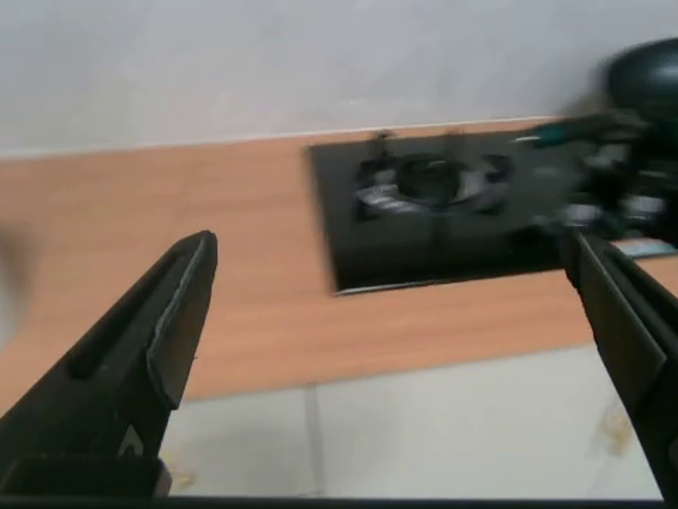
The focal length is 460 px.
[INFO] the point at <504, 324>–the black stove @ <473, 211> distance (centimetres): 23.2
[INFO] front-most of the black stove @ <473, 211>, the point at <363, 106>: black stove @ <473, 211>
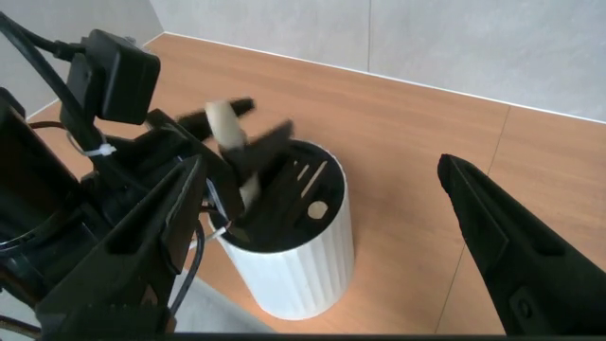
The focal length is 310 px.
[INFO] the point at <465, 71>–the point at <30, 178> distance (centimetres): 71.7
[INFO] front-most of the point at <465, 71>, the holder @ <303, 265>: holder @ <303, 265>
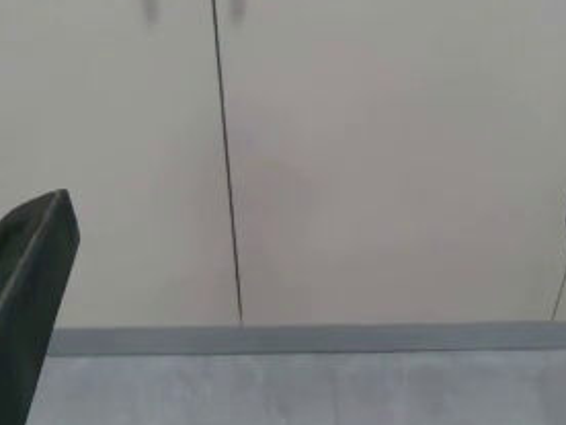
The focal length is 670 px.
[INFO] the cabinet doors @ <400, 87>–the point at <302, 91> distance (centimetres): 10.3
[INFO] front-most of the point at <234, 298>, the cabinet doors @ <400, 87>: cabinet doors @ <400, 87>
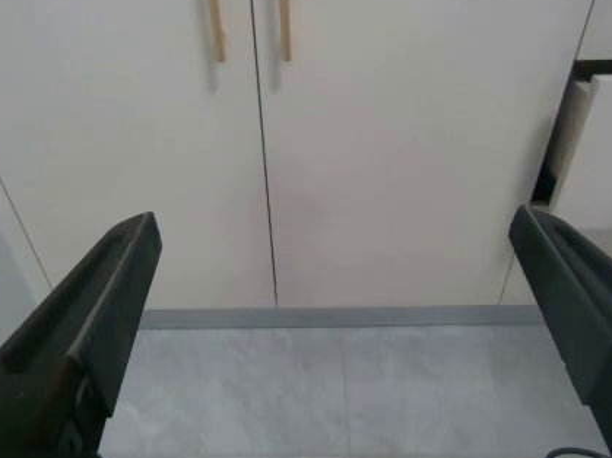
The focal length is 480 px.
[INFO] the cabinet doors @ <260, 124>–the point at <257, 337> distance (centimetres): 48.8
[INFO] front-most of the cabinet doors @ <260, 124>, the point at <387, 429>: cabinet doors @ <260, 124>
